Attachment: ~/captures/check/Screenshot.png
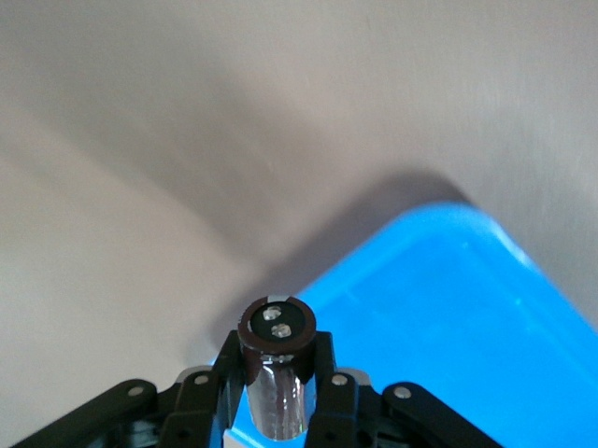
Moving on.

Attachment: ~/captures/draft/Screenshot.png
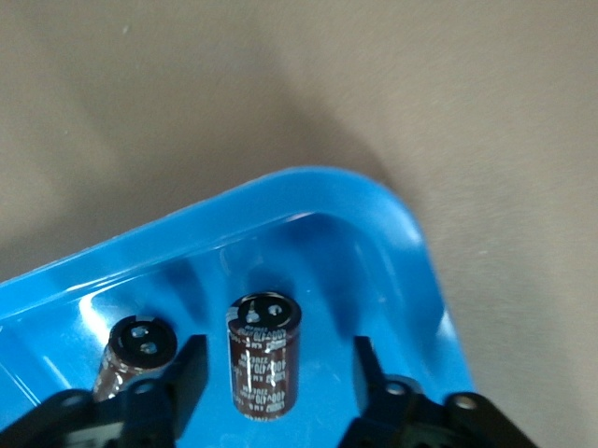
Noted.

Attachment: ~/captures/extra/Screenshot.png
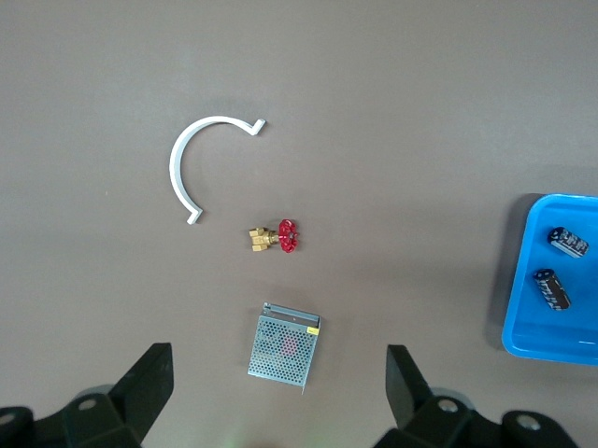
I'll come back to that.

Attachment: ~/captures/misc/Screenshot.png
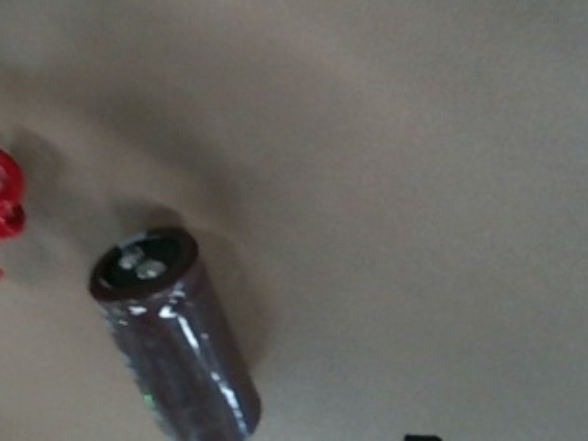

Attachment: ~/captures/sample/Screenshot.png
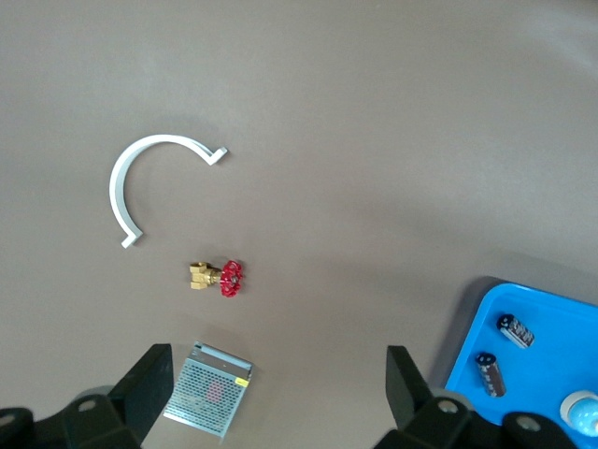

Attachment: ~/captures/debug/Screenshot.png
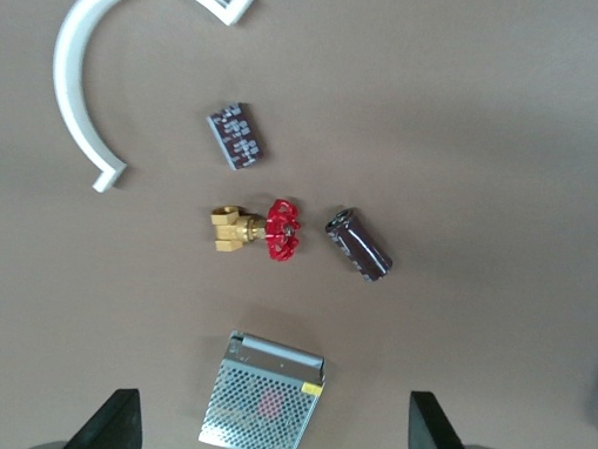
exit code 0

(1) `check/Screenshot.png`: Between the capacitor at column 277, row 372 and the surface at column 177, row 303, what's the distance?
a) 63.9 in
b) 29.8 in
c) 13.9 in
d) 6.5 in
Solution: d)
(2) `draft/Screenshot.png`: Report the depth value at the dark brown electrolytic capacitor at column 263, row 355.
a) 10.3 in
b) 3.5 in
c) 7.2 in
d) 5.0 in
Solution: d)
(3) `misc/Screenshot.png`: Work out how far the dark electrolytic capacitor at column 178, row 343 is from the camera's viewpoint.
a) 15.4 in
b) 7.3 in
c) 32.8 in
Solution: b)
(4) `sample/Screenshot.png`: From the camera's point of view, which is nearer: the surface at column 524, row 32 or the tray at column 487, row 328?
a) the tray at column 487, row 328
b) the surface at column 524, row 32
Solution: b)
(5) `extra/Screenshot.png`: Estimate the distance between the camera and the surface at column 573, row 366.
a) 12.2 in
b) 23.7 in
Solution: b)
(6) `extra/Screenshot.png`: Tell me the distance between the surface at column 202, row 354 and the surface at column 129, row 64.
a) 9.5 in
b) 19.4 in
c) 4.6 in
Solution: b)
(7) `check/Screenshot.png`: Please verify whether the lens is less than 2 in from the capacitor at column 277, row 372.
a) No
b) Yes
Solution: a)
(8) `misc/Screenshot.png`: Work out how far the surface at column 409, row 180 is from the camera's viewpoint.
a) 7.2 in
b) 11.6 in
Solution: a)
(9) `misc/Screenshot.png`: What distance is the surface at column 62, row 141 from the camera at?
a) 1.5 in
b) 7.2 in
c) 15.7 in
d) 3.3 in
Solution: b)
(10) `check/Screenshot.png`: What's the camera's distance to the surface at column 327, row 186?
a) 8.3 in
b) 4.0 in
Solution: a)
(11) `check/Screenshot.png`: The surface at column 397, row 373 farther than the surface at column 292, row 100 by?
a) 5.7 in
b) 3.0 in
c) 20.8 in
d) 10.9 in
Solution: b)
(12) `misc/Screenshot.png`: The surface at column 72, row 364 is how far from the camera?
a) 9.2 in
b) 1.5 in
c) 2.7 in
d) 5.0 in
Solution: a)
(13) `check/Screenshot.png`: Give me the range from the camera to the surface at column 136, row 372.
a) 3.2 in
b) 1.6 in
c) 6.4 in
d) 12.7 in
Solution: d)
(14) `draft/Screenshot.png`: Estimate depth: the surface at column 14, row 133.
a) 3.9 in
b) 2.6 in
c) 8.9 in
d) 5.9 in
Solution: d)
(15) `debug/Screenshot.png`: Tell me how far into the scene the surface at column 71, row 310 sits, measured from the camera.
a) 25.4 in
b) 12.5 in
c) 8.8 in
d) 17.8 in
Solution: d)
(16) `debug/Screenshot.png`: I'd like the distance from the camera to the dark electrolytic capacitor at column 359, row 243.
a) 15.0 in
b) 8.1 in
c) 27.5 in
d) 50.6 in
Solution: a)
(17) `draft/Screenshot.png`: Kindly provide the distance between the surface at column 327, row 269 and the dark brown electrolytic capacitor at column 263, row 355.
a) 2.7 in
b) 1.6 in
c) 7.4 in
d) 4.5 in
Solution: b)
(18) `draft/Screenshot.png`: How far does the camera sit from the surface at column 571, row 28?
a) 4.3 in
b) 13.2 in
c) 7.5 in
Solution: a)
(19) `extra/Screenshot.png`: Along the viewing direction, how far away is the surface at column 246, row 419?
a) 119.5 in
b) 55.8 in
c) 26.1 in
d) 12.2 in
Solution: c)
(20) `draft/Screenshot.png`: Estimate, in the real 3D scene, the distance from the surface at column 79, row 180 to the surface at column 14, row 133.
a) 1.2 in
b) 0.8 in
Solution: a)
